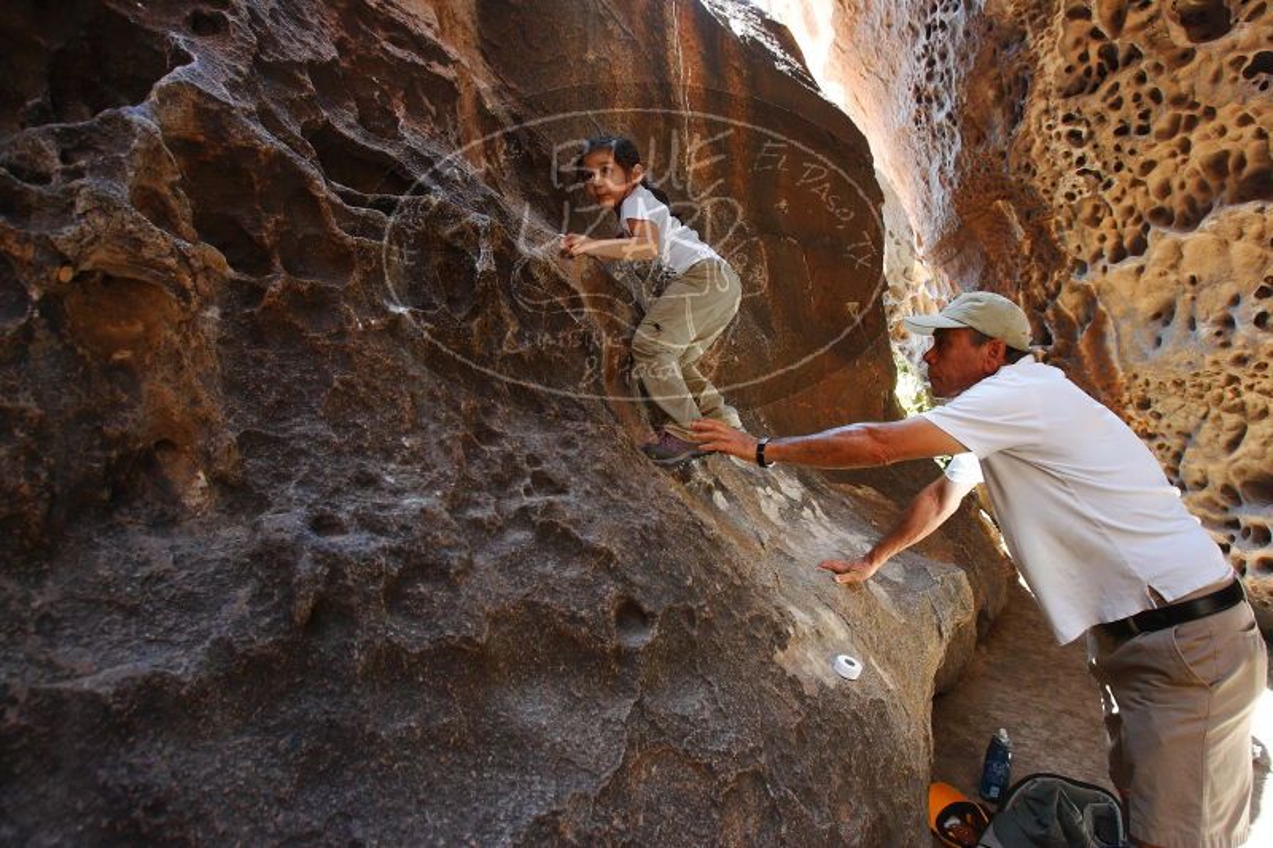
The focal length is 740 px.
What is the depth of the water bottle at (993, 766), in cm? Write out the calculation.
Edge pixels: (1003, 728), (991, 804)
Actual size ≈ 29.1 cm
Size in pixels = √((1003 - 991)² + (804 - 728)²) = 77 px
Depth = focal length · actual size / size in pixels = 740 · 29.1 / 77 = 279.7 cm
